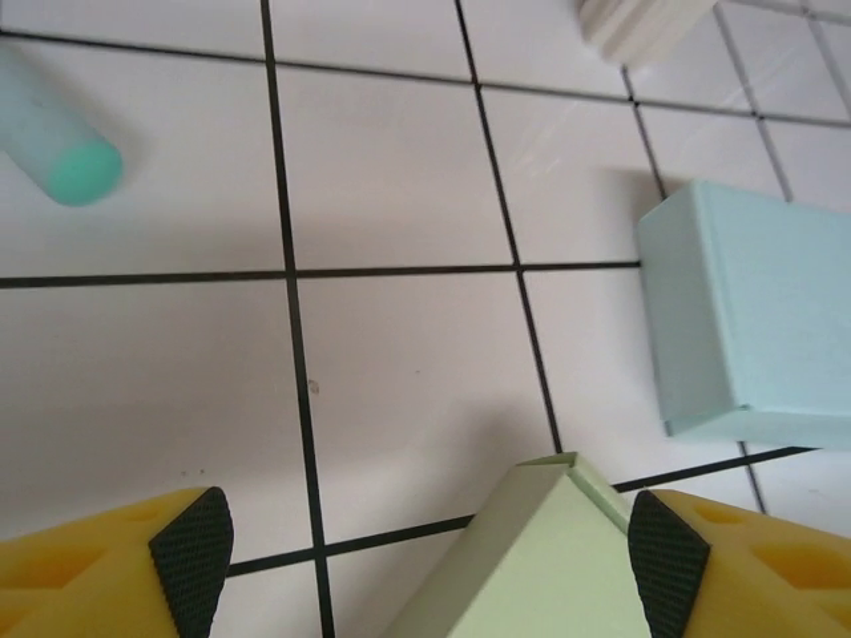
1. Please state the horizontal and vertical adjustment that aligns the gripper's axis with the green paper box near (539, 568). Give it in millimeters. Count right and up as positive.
(33, -64)
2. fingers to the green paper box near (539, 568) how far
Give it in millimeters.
82
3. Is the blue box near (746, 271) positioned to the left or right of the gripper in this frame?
right
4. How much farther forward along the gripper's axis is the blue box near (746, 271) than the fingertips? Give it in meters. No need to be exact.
0.14
